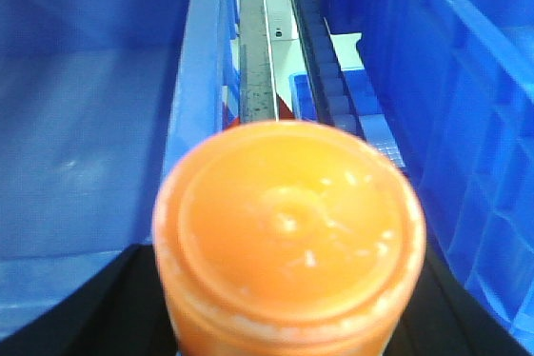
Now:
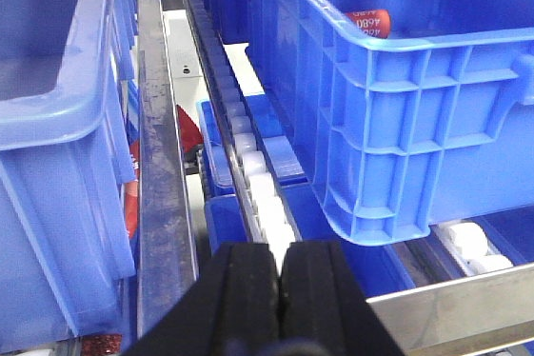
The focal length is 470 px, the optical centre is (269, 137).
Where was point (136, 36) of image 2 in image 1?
[237, 24]
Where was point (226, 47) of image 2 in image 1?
[333, 36]
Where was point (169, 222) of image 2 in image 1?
hidden
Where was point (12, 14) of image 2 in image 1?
[110, 5]
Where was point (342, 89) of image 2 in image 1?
[519, 167]
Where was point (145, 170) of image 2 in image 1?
hidden
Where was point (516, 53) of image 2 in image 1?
out of view
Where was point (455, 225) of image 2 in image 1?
out of view
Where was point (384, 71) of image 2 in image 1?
out of view
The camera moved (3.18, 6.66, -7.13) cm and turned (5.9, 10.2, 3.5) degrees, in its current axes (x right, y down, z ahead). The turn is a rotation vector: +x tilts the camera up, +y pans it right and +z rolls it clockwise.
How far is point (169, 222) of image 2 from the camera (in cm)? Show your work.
Same point in image 1: hidden, so can't triangulate
Estimated depth ≈ 34.9 cm
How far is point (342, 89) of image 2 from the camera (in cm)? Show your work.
Same point in image 1: (519, 167)
Lens distortion: small
Corrected for the turn = (519, 167) rotated by (-5.9, -10.2, -3.5) degrees = (424, 200)
Disparity in y = 200 - 89 = 111 px
Pixels from centre = 200 - 137 = 63 px
Depth = (focal length × move down - pixels from centre × move ahead) / disparity = (470 × 6.66 - 63 × (-7.13)) / 111 = (3130.2 - (-449.19)) / 111 = 3579.39 / 111 = 32.2 cm
